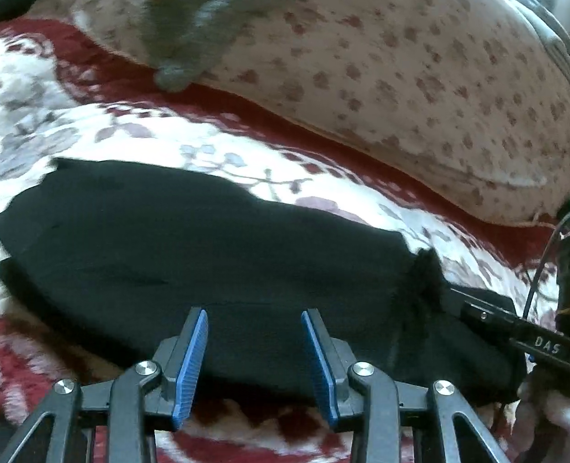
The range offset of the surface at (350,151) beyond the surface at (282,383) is 317 mm.
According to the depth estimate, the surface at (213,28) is 341 mm from the camera.
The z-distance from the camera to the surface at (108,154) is 239 mm.
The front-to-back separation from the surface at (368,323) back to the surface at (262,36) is 214 mm.
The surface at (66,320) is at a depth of 104 mm.
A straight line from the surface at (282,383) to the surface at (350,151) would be 395 mm long.
